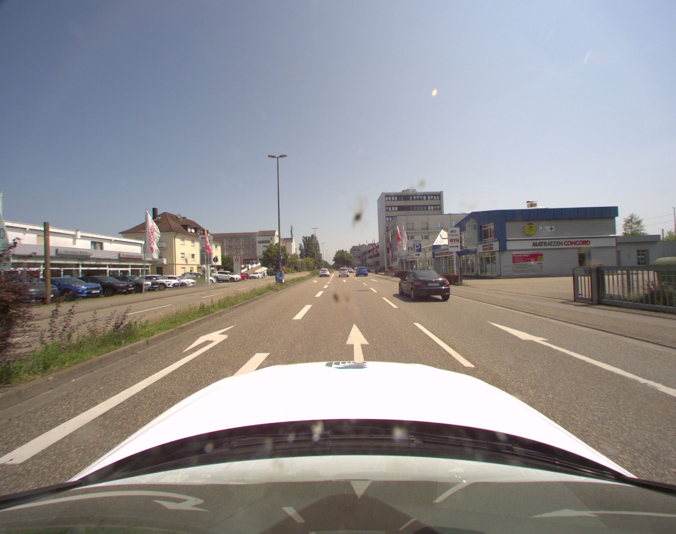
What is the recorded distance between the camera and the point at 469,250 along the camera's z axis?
98.9 ft

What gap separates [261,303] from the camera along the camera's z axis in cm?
1130

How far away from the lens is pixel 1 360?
2859 mm

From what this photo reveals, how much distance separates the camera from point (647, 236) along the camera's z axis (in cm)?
4217

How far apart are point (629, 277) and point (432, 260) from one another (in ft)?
112

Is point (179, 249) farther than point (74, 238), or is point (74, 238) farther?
point (179, 249)

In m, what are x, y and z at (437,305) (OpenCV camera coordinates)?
(3.69, 1.55, 9.83)

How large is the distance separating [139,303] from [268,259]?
2611 inches

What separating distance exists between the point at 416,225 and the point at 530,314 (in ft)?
191

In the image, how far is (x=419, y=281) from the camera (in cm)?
1077

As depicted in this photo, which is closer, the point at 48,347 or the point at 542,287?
the point at 48,347

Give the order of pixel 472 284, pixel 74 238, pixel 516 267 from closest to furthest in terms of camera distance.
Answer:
pixel 472 284 < pixel 516 267 < pixel 74 238

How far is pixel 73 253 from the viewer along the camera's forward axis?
78.4ft

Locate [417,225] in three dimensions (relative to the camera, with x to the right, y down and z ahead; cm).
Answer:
(1866, -982, 6327)

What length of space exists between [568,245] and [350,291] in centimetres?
2351

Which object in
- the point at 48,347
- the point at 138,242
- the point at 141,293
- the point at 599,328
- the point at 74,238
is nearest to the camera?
the point at 48,347

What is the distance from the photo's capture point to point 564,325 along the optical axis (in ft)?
20.4

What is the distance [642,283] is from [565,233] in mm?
22338

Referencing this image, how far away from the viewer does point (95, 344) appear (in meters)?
4.49

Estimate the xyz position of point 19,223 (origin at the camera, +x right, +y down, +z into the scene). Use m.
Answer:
(-30.38, -3.93, 23.80)

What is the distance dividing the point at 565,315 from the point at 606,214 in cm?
2699

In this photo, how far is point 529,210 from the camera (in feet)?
80.2
